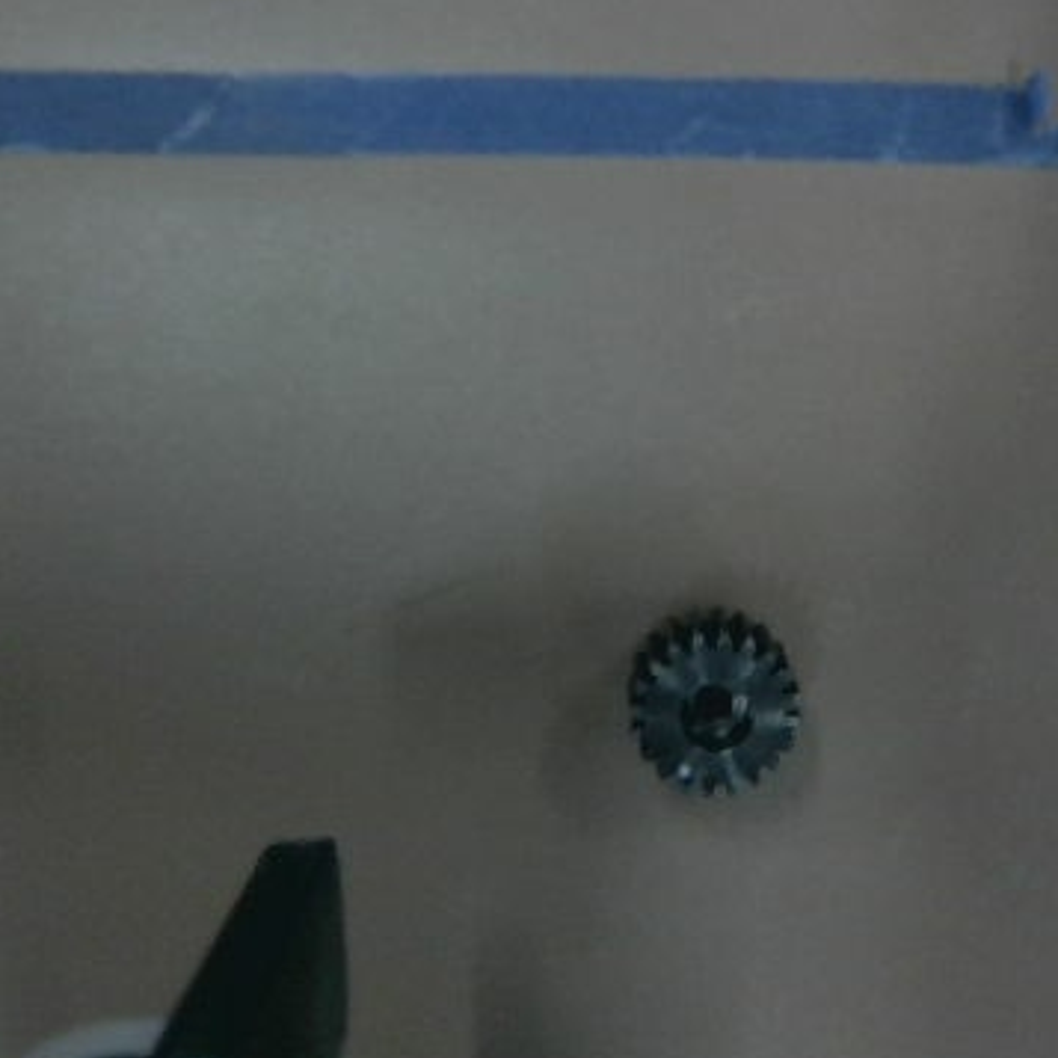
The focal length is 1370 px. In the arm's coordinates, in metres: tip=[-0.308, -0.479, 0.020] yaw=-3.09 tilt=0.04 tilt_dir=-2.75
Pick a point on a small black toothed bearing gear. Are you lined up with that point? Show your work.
Small black toothed bearing gear: pixel (712, 680)
Spot straight below the gripper: (736, 798)
Gap right in the image ≈ -0.002 m
Gap up in the image ≈ 0.016 m
Image right, in the arm's axes = (cos(yaw), sin(yaw)) = (cos(-3.09), sin(-3.09)) = (-0.999, -0.052)
Image up, in the arm's axes = (-sin(yaw), cos(yaw)) = (0.052, -0.999)
Move = gap right * image right + gap up * image up = -0.002 * (-0.999, -0.052) + 0.016 * (0.052, -0.999) = (0.003, -0.016) m
Target = tip + move = (-0.308, -0.479) + (0.003, -0.016) = (-0.305, -0.495) m
Distance to move = sqrt(0.003^2 + (-0.016)^2) = 0.016 m
Lined up (within 0.02 m)? 0.016 < 0.02, so yes
